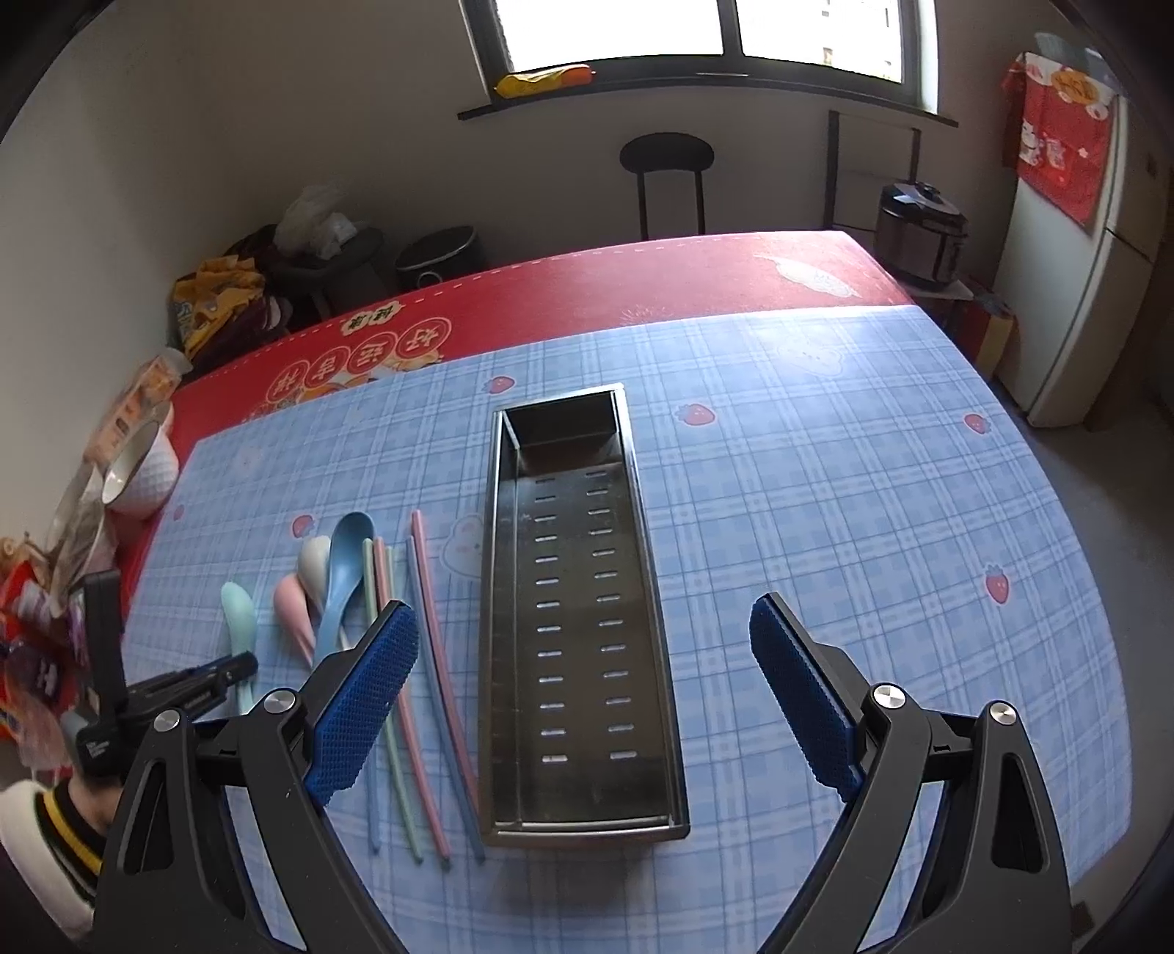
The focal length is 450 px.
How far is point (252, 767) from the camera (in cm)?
5.1
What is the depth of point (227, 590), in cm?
26.9
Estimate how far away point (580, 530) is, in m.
0.299
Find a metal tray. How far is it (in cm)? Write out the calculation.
Location: (580, 743)
Endpoints: (481, 630), (660, 610)
Size in the image = sqrt((660 - 481)^2 + (630 - 610)^2) = 180 px
Real size: about 9.3 cm
Distance from the camera = focal length * real size / size in the image = 450 * 9.3 / 180 = 23.2 cm
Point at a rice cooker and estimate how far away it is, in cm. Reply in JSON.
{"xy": [923, 230], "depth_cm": 75.0}
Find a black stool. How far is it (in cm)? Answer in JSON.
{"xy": [658, 150], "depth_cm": 90.5}
